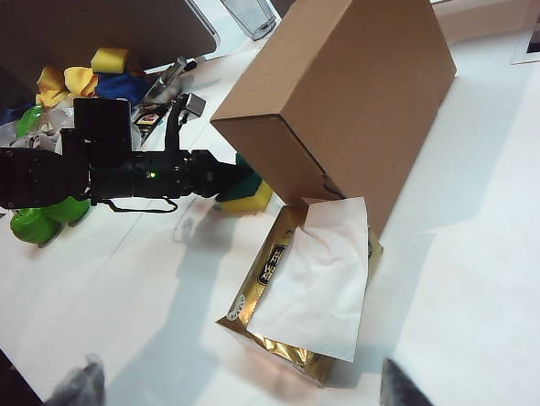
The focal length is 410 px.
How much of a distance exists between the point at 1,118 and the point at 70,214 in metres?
0.983

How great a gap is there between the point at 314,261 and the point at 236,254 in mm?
178

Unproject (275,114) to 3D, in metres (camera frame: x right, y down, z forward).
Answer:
(0.004, -0.064, 0.299)

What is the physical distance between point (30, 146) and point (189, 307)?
2.337 ft

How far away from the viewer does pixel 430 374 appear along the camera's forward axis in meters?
0.302

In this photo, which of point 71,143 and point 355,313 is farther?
point 71,143

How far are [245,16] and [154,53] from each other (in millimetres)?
270

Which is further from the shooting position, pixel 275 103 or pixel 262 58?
pixel 262 58

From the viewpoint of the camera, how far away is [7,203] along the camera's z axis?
16.36 inches

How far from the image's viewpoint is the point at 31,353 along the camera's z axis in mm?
633

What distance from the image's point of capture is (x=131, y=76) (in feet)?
3.394

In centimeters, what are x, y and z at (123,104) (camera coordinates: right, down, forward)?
(-16.6, -11.1, 47.8)

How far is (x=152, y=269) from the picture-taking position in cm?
58.8

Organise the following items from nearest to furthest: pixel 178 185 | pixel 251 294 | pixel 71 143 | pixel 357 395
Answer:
pixel 357 395
pixel 251 294
pixel 71 143
pixel 178 185

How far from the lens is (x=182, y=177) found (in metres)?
0.509

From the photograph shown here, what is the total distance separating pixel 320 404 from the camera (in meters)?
0.336

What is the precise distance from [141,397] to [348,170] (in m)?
0.327

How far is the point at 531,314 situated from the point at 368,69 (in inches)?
9.02

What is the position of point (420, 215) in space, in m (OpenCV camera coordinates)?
(0.143, 0.012, 0.390)

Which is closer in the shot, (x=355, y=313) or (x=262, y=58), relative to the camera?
(x=355, y=313)

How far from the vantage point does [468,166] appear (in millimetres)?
394

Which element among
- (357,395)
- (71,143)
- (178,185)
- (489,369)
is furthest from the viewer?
(178,185)

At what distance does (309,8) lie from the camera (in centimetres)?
38.1
